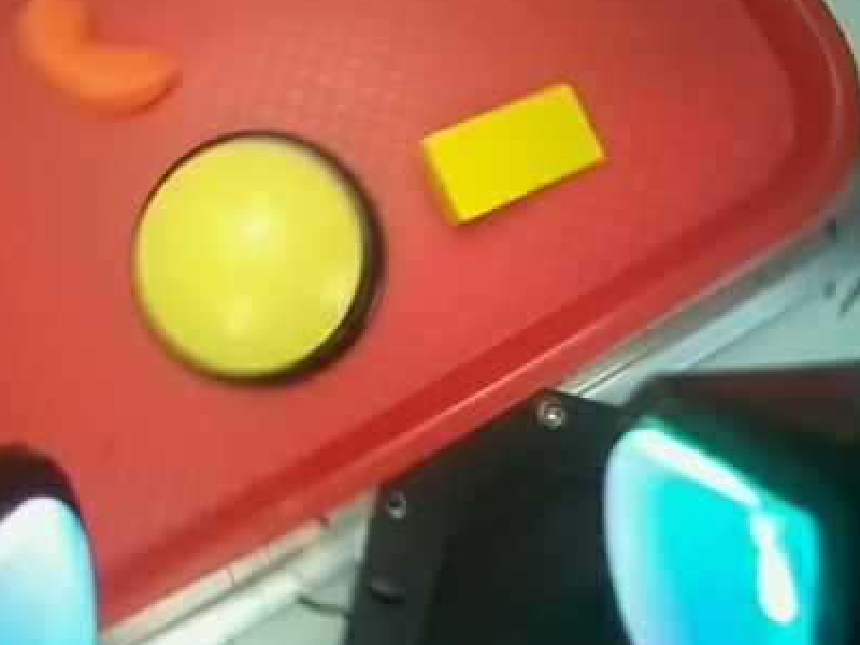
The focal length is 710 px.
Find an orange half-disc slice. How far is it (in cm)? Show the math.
Position in the image: (89, 54)
Endpoints: (21, 9), (154, 101)
Size in the image = √((154 - 21)² + (101 - 9)²) = 162 px
Real size ≈ 6.3 cm
Depth = focal length × real size / size in the image = 710 × 6.3 / 162 = 27.6 cm
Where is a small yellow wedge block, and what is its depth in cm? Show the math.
Position in the image: (512, 151)
Endpoints: (493, 109), (529, 194)
Size in the image = √((529 - 493)² + (194 - 109)²) = 92 px
Real size ≈ 3.2 cm
Depth = focal length × real size / size in the image = 710 × 3.2 / 92 = 24.7 cm
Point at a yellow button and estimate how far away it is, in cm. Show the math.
Position in the image: (254, 254)
Endpoints: (134, 256), (379, 256)
Size in the image = 379 - 134 = 245 px
Real size ≈ 8.0 cm
Depth = focal length × real size / size in the image = 710 × 8.0 / 245 = 23.2 cm
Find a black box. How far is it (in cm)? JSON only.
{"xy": [529, 592], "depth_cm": 18.6}
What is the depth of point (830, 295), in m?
0.26
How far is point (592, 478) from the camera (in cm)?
22.6
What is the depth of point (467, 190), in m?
0.24
